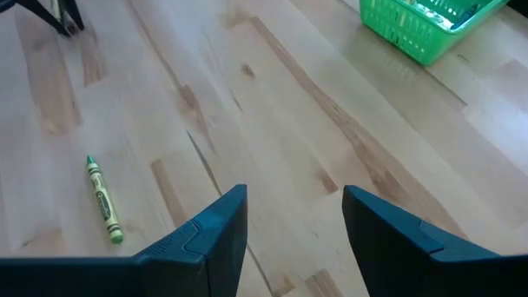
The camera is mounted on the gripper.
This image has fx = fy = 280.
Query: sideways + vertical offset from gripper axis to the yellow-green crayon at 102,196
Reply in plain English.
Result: You'd move 161 millimeters left and 65 millimeters down.
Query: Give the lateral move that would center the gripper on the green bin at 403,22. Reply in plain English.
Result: Just about 106 millimeters right.
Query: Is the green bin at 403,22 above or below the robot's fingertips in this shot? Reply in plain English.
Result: In the shot, the green bin at 403,22 is above the robot's fingertips.
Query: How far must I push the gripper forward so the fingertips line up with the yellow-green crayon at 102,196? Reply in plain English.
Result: Around 118 millimeters to go.
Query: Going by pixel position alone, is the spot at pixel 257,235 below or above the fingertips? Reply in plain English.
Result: The spot at pixel 257,235 appears below the fingertips in the photo.
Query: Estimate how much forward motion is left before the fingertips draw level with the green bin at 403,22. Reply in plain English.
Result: That'd be 187 millimeters.
